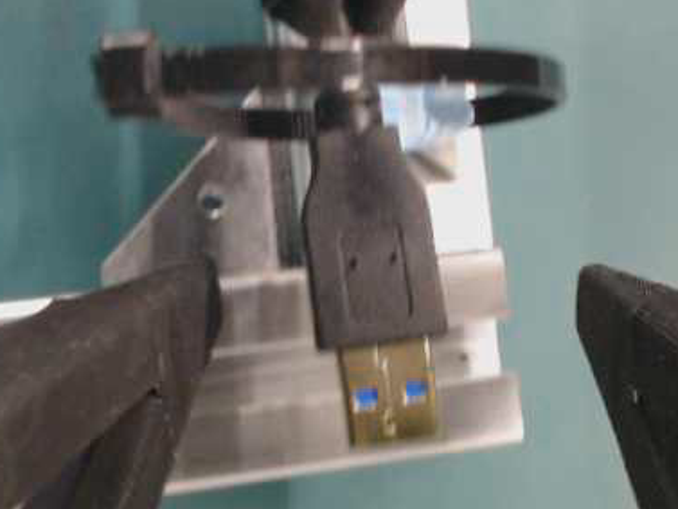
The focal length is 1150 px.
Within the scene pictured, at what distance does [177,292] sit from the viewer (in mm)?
153

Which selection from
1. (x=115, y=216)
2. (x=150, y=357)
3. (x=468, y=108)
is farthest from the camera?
(x=115, y=216)

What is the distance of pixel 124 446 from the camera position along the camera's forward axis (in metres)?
0.14

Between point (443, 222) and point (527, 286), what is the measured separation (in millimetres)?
41

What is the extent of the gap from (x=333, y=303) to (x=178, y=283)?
0.02 m

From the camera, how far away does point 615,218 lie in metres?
0.21

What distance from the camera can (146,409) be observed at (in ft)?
0.47

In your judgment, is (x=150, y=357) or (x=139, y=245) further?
(x=139, y=245)

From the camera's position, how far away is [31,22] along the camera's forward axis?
198 mm

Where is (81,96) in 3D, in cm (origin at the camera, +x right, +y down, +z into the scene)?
(-4.4, -2.7, 19.9)

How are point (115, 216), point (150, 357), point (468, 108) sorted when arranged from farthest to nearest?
point (115, 216) → point (468, 108) → point (150, 357)

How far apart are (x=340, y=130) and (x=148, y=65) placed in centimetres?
4.3

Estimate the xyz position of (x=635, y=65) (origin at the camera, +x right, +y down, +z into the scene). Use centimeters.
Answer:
(5.6, -3.6, 21.5)

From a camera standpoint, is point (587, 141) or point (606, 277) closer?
point (606, 277)

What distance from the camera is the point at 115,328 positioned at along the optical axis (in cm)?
12.7

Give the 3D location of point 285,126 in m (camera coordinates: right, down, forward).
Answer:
(-0.008, -0.018, 0.162)

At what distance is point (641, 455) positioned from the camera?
14.2 cm

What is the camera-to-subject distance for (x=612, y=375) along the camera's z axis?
15.1 centimetres

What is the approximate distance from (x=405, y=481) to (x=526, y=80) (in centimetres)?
9.6

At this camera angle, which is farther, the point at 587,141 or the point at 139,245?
the point at 587,141

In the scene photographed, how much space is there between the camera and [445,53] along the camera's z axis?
0.402 feet

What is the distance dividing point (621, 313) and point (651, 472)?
2.0cm

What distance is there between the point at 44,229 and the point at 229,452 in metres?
0.05
